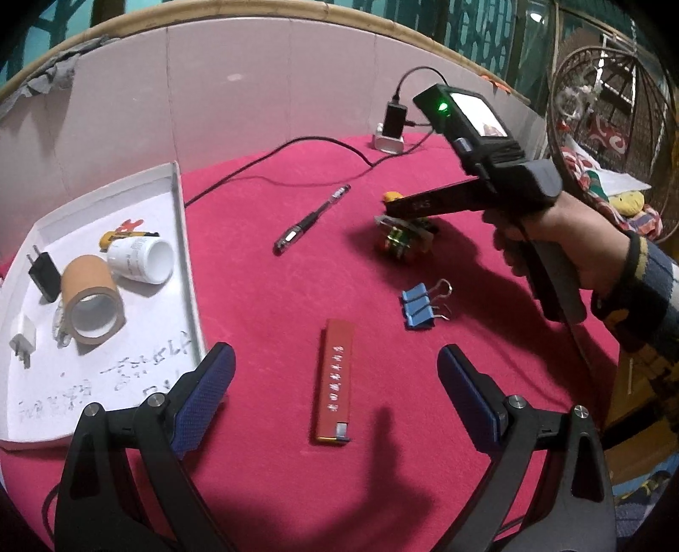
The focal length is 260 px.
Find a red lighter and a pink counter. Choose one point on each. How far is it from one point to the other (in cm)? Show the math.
Red lighter: at (334, 399), depth: about 13.3 cm
Pink counter: at (263, 272), depth: about 20.9 cm
Gap in the image plane: about 9.2 cm
Depth gap = 20.9 - 13.3 = 7.6 cm
Straight-line distance = sqrt(gap in the image plane^2 + depth gap^2) = sqrt(9.2^2 + 7.6^2) = 11.9 cm
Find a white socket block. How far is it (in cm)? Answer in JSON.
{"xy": [388, 143], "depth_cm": 43.5}
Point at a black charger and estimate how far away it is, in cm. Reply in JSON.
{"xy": [395, 119], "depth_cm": 40.4}
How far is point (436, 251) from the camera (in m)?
0.250
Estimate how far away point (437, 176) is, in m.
0.391
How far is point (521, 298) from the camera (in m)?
0.215
